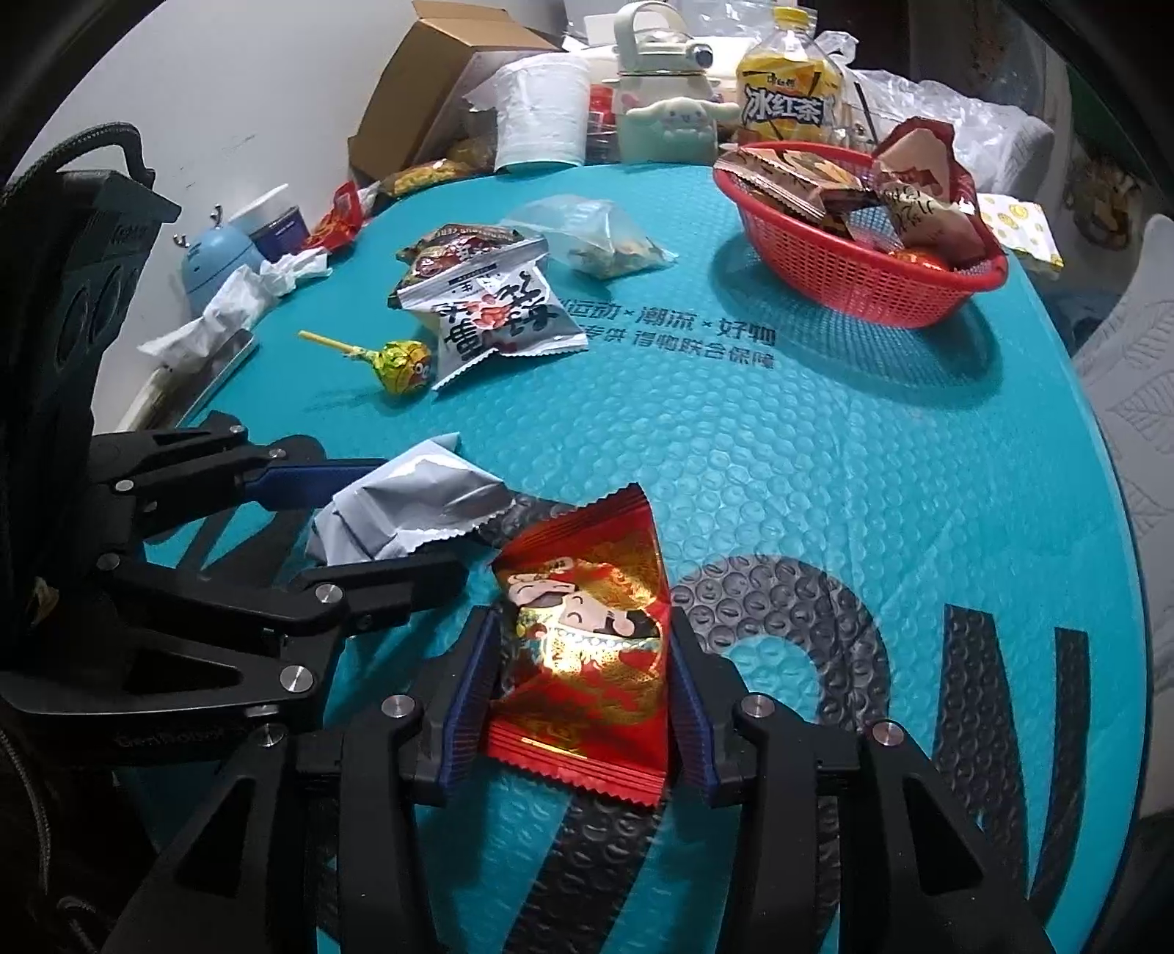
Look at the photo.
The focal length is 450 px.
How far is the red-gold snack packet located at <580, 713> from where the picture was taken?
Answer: Looks like 96 mm.
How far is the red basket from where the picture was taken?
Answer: Looks like 162 mm.
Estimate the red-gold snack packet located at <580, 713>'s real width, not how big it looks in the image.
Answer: About 39 mm across.
